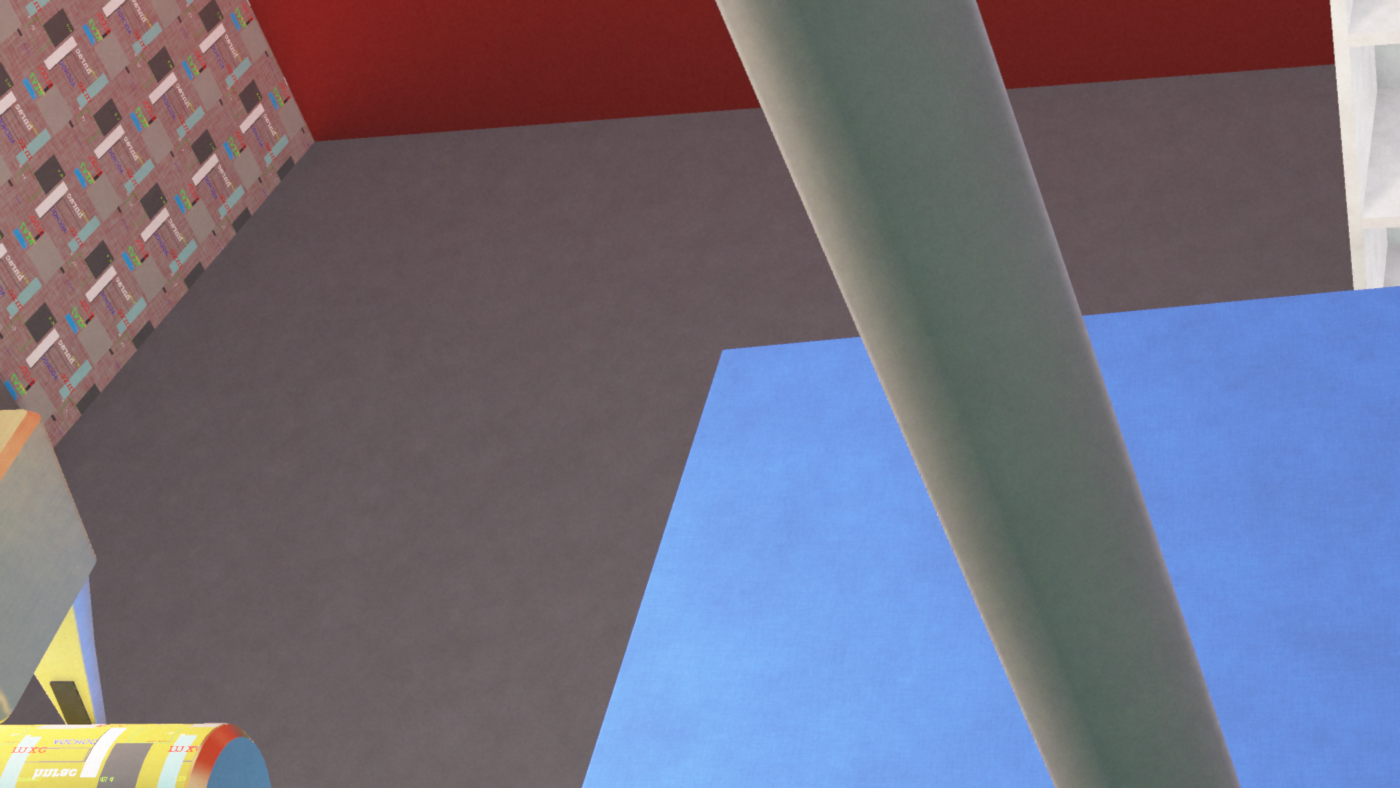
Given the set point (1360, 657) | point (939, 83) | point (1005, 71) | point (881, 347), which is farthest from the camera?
point (1005, 71)

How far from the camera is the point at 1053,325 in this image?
42.9 cm

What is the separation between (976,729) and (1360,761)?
0.586ft

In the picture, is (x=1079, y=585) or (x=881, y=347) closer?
(x=881, y=347)

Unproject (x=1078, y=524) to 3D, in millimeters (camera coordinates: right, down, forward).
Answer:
(95, 33, 458)

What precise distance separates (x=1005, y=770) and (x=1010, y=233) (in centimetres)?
51.3

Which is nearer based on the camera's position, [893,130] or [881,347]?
[893,130]

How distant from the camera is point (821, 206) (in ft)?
1.35

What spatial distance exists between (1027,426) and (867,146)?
8.8cm

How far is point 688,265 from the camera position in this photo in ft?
9.38

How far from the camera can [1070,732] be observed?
506 mm

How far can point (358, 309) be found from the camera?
3.04 metres

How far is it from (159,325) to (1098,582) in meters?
2.92

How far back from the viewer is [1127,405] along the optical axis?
1049mm

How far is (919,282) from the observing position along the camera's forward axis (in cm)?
41.1

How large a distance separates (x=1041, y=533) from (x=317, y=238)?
2.94m

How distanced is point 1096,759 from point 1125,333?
0.62 metres

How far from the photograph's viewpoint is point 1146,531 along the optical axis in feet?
1.57

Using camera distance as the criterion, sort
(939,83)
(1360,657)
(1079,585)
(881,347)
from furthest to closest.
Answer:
(1360,657) > (1079,585) > (881,347) > (939,83)

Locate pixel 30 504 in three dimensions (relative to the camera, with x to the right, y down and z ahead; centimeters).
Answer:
(-18.7, 3.1, 50.6)

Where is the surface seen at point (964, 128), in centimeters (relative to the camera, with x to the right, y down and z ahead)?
(5.7, -5.7, 39.3)

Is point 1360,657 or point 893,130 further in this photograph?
point 1360,657

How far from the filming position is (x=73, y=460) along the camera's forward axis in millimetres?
2920
